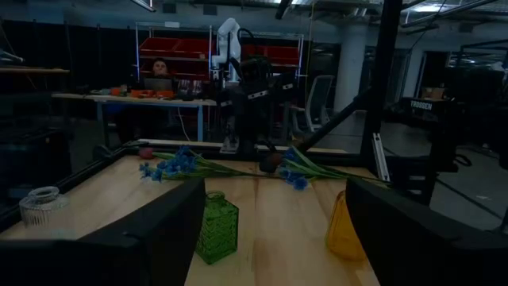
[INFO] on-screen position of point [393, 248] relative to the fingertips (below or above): below
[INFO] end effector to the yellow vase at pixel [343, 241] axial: 207 millimeters
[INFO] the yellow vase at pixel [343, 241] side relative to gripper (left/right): right
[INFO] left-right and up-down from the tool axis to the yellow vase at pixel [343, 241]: 117 millimeters right, then 204 millimeters down
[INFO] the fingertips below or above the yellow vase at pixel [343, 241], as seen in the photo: above
